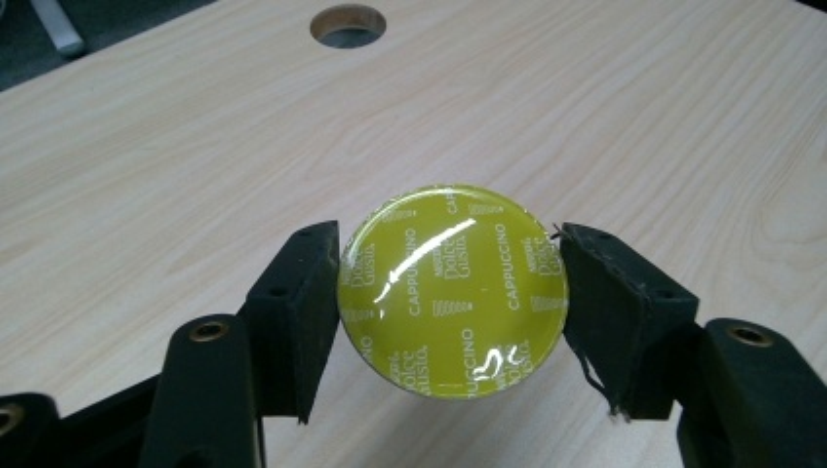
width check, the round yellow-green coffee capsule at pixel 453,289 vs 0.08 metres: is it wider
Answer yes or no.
No.
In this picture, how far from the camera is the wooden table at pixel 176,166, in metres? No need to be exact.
0.21 metres.
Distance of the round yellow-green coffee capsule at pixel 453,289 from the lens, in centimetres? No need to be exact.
8 centimetres.
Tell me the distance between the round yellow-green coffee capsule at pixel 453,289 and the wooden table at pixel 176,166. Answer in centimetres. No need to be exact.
19 centimetres.
